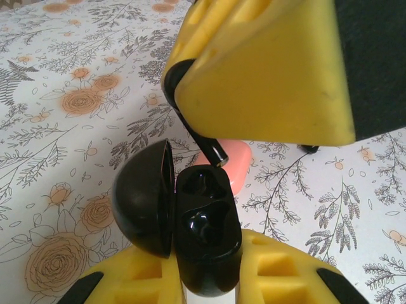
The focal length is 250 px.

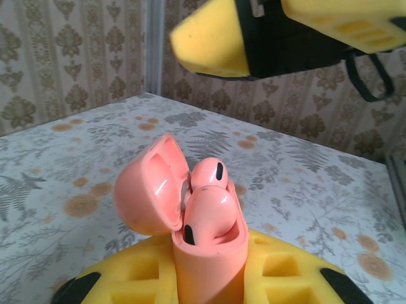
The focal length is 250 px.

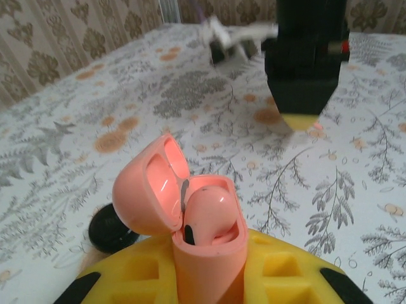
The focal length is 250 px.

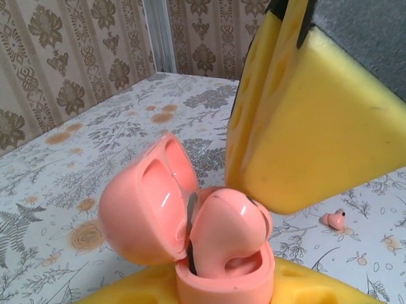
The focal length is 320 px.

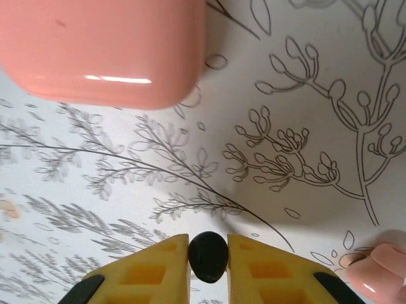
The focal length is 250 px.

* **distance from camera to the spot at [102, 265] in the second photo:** 6.5cm
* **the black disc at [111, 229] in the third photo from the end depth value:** 21.4cm
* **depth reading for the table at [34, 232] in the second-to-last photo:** 37.0cm
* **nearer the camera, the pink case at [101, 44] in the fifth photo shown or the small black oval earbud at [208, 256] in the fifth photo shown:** The pink case
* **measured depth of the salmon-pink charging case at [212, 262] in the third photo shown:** 5.9cm
